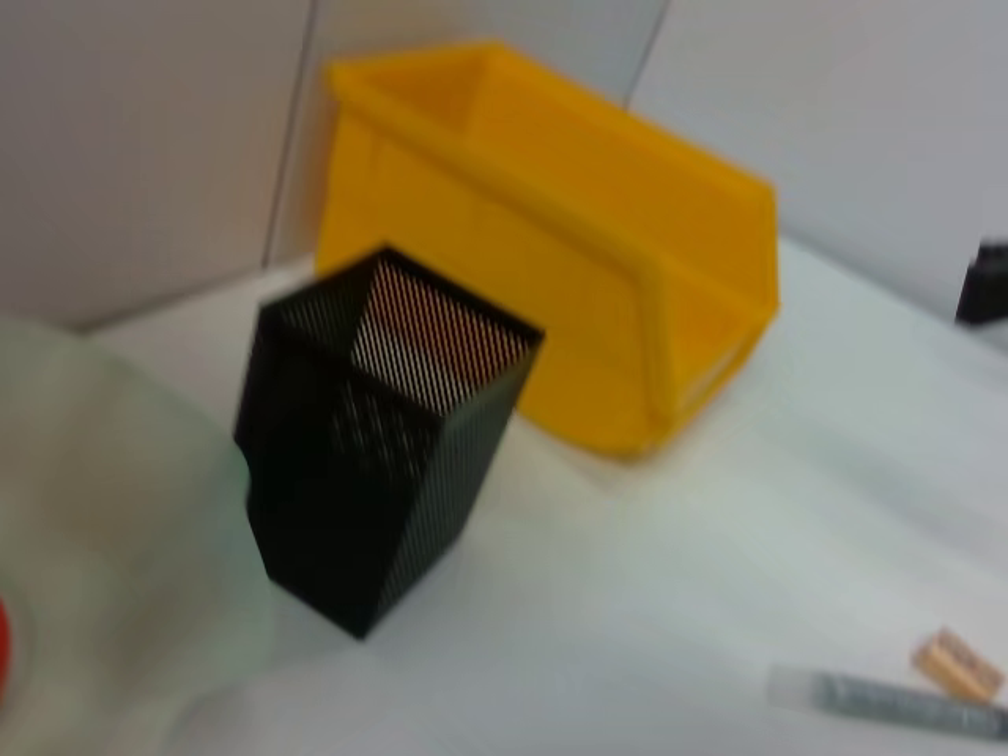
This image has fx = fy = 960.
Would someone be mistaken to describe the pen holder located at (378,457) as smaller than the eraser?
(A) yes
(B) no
(A) yes
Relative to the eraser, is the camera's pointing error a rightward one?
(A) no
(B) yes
(A) no
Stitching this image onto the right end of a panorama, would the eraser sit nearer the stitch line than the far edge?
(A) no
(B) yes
(A) no
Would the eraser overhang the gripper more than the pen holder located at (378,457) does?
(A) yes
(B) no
(B) no
